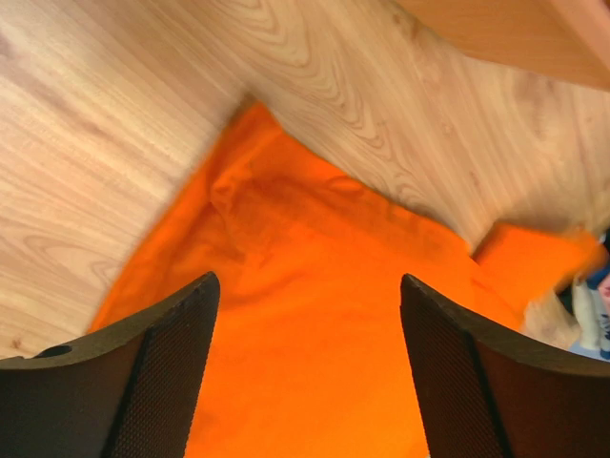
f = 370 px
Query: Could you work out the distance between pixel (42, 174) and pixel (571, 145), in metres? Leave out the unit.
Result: 0.541
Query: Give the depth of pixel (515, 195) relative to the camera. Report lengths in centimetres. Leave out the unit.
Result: 44.9
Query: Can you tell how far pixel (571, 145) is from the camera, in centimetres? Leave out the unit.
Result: 45.3
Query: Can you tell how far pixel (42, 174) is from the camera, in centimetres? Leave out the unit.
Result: 22.3
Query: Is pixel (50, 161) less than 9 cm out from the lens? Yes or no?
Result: No
